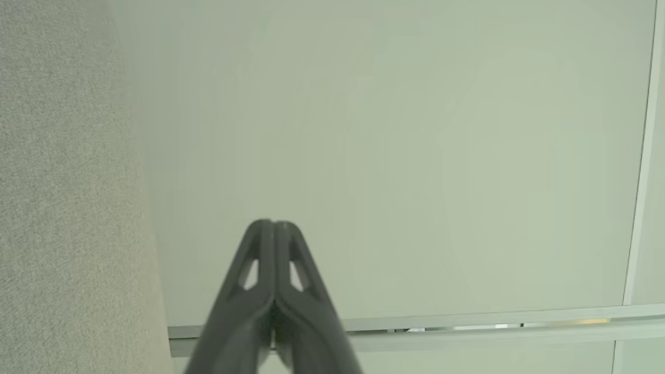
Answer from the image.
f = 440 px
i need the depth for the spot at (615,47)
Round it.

93 cm or so.

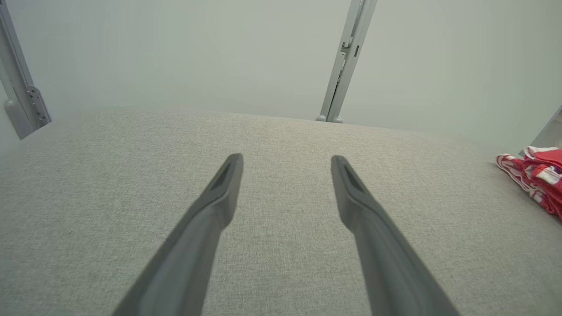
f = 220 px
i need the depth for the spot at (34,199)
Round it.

21 cm or so.

